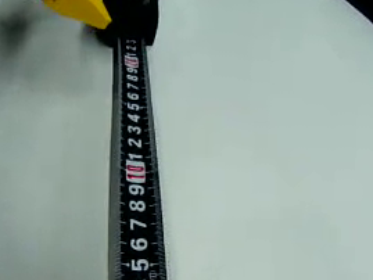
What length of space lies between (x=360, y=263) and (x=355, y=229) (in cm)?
2.3

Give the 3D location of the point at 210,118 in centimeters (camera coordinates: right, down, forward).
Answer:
(1.6, -1.5, 19.8)

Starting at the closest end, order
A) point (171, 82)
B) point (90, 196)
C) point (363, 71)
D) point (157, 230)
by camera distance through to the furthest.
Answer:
point (157, 230) → point (90, 196) → point (171, 82) → point (363, 71)

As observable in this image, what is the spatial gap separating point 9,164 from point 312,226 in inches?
7.40

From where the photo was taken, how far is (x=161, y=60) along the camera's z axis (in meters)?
0.23

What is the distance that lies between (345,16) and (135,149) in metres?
0.43

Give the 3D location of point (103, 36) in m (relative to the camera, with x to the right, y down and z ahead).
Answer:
(-0.067, -0.093, 0.241)

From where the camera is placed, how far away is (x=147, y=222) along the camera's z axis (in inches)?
5.15

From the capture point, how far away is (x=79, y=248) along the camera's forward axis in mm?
132

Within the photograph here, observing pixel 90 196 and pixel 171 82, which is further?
pixel 171 82

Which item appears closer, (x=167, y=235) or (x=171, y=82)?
(x=167, y=235)

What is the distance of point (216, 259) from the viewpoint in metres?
0.14

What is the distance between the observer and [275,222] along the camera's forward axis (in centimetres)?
15.7

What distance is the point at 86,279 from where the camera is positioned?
0.12 meters

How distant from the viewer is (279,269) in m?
0.14

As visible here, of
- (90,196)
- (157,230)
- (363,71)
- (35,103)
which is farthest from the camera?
(363,71)

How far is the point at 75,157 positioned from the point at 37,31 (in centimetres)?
17.2

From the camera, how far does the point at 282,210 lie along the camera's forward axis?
163 mm

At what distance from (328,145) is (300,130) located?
24mm

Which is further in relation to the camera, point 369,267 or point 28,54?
point 28,54

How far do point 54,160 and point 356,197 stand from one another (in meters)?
0.20

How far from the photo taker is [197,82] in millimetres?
220

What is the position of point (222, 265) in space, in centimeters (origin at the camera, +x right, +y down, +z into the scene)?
(2.0, 6.1, 13.8)
